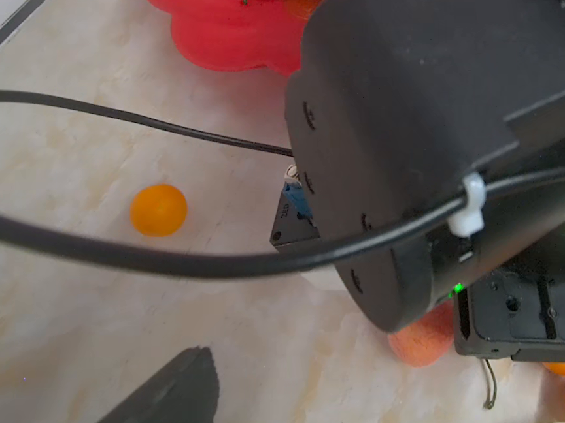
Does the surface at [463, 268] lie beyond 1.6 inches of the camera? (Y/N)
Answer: Y
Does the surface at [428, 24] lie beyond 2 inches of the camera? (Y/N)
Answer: Y
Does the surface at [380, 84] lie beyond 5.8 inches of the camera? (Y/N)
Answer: N
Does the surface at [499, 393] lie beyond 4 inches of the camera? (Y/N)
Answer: Y
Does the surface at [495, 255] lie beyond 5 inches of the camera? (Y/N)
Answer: N
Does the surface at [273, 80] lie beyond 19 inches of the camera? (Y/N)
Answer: N
